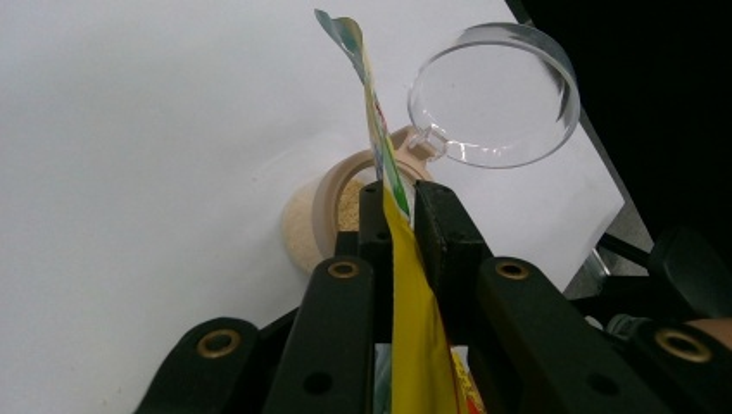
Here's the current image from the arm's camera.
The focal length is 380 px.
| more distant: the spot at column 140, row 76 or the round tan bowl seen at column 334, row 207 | The spot at column 140, row 76. |
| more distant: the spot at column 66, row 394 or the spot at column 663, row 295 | The spot at column 663, row 295. |
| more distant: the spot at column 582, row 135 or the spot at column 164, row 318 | The spot at column 582, row 135. |
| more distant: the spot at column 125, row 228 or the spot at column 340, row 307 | The spot at column 125, row 228. |
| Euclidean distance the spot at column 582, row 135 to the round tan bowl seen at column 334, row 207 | 14.5 inches. |
